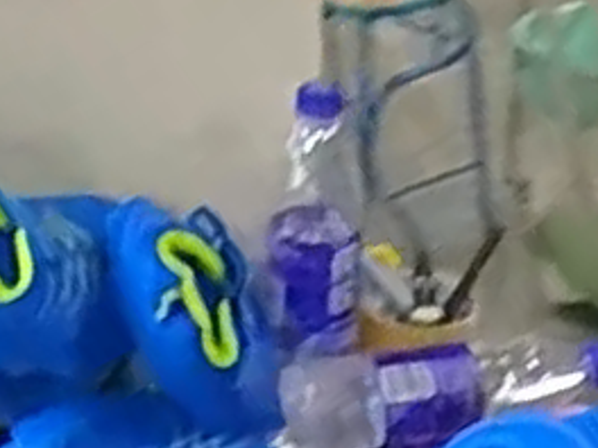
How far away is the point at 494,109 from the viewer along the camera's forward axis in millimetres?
2771

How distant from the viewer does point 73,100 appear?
1056mm

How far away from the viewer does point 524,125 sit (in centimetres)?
272.7

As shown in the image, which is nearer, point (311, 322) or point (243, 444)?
point (243, 444)

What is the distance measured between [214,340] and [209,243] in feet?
0.200

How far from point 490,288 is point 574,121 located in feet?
0.932

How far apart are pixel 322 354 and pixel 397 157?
6.059 ft

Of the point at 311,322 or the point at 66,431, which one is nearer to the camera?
the point at 66,431

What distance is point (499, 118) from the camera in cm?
277.6

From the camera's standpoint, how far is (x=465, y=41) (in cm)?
268.3

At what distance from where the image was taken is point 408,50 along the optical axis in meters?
2.547

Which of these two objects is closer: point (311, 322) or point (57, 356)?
point (57, 356)

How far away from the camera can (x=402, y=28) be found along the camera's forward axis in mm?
2531

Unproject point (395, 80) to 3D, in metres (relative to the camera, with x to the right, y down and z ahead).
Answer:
(0.174, -0.260, 2.617)

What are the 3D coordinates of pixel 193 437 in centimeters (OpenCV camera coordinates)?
(-6.3, 12.9, 87.5)

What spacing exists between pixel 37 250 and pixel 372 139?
6.155 feet

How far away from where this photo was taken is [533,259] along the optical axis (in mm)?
2278

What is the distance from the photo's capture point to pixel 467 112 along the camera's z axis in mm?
2810

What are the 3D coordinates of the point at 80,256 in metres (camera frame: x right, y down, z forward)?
(-0.134, 0.020, 0.891)

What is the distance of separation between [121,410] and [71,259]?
9.8 cm

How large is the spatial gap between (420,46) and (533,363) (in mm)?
1640
